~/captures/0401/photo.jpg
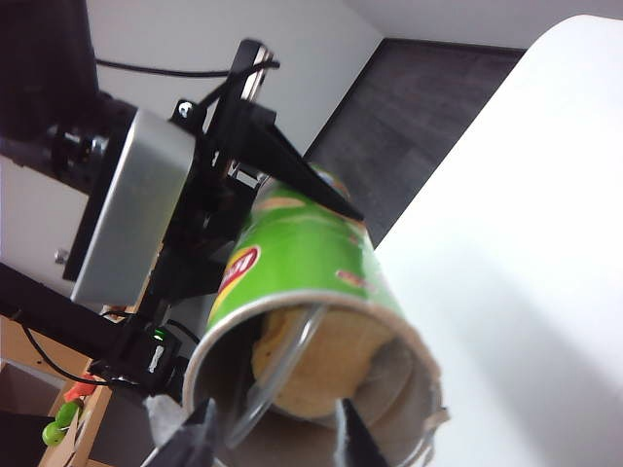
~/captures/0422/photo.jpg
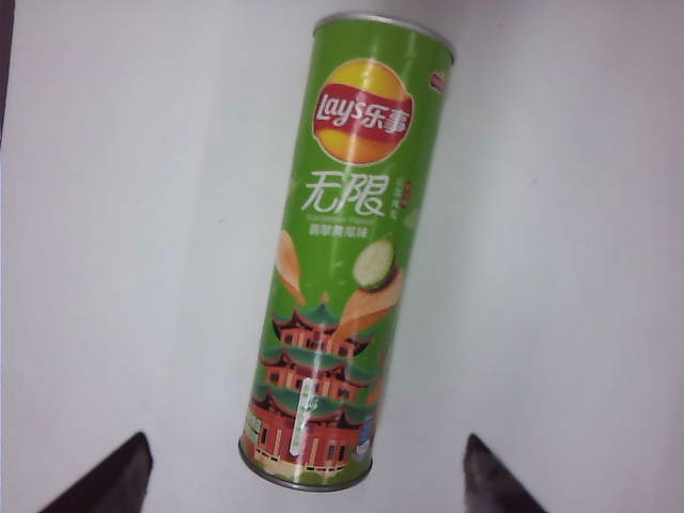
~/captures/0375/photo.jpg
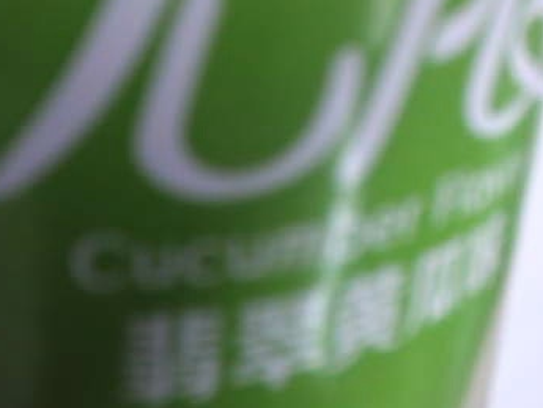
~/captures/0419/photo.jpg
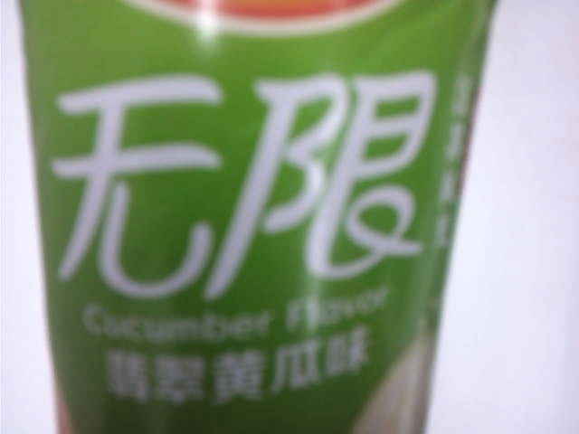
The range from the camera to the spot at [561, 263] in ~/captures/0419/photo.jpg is 25.5 centimeters.
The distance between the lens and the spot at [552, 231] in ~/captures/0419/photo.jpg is 25.5 centimeters.
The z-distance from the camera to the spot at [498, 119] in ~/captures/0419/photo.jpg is 25.8 centimeters.
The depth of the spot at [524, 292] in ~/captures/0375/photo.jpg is 21.1 centimeters.
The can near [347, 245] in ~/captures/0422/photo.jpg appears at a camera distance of 21.0 centimeters.
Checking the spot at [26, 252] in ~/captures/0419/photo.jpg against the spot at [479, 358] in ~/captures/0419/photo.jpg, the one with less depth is the spot at [479, 358] in ~/captures/0419/photo.jpg.
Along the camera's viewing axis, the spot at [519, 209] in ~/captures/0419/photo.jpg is 25.8 centimeters out.
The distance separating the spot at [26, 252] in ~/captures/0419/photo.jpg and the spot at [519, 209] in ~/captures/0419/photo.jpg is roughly 35.7 centimeters.
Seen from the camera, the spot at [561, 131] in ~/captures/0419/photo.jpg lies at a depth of 25.3 centimeters.
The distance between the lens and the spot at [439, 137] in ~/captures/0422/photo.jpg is 27.0 centimeters.
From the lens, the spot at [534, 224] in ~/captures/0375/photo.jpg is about 20.6 centimeters away.
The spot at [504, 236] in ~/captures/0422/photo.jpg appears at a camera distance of 26.6 centimeters.
